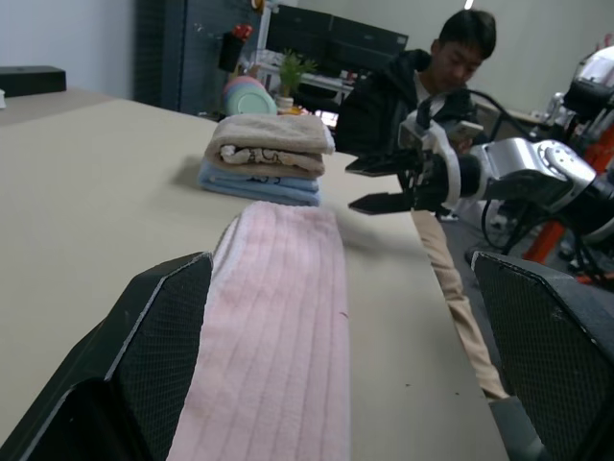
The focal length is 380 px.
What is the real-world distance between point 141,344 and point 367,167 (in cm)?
36.6

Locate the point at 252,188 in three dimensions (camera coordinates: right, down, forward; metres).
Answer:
(-0.068, -0.054, 0.487)

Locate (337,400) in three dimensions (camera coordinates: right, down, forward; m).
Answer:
(0.020, 0.106, 0.236)

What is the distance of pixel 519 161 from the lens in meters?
0.373

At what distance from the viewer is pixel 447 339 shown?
321 mm

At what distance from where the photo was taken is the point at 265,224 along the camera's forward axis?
1.387 feet

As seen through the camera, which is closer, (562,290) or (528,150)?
(562,290)

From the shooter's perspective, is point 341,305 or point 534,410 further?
point 341,305

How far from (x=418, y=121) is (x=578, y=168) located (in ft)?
0.552

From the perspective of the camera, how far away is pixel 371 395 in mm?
247

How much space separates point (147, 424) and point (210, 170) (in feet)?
1.434

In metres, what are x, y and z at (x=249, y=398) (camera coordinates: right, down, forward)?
(-0.033, 0.097, 0.220)

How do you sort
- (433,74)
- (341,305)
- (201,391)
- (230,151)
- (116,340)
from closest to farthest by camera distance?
1. (116,340)
2. (201,391)
3. (341,305)
4. (230,151)
5. (433,74)

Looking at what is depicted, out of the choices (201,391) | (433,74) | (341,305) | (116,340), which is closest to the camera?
(116,340)

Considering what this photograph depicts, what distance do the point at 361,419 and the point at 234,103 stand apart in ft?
4.037

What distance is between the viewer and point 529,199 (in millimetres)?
395

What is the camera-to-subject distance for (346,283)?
361mm

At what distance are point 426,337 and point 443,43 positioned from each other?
45.07 inches

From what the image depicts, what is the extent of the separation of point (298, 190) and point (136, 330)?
0.440 metres

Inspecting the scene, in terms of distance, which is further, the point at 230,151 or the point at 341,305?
the point at 230,151

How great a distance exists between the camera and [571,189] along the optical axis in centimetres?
37.9

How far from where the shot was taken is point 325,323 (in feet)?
0.991

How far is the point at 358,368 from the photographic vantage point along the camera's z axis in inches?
10.52
